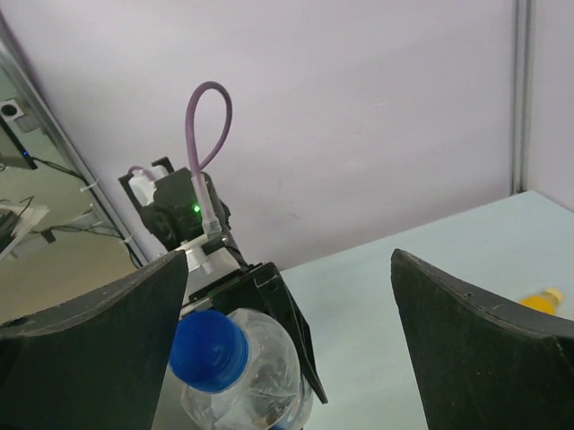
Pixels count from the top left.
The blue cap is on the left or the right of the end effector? left
